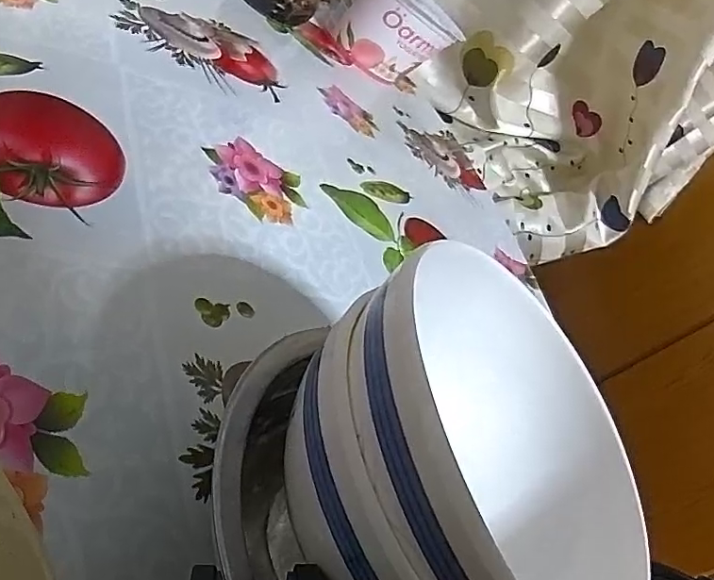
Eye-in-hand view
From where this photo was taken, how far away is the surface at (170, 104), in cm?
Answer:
26.4 cm.
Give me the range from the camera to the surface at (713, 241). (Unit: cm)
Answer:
93.1 cm.
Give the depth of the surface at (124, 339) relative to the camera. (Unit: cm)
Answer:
17.0 cm.
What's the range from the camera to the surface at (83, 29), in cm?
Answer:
25.6 cm.
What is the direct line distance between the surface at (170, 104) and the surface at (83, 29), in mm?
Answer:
66 mm.
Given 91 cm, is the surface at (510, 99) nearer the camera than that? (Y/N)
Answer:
Y.
